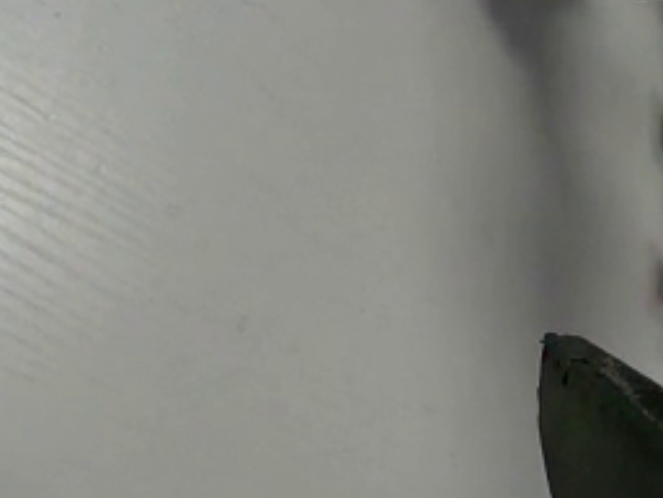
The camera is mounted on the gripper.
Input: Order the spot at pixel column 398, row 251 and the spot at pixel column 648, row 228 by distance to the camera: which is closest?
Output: Looking at the spot at pixel column 398, row 251 and the spot at pixel column 648, row 228, the camera sits closer to the spot at pixel column 398, row 251.
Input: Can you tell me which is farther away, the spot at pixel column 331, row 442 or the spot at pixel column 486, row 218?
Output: Depth comparison of the spot at pixel column 331, row 442 and the spot at pixel column 486, row 218: the farther is the spot at pixel column 486, row 218.
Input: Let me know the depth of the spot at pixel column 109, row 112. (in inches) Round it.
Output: The picture puts the spot at pixel column 109, row 112 at a depth of 13 inches.
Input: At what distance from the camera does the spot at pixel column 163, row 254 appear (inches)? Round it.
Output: The range from the camera to the spot at pixel column 163, row 254 is 14 inches.
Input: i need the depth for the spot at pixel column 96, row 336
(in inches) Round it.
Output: The distance from the camera to the spot at pixel column 96, row 336 comes out to 13 inches.
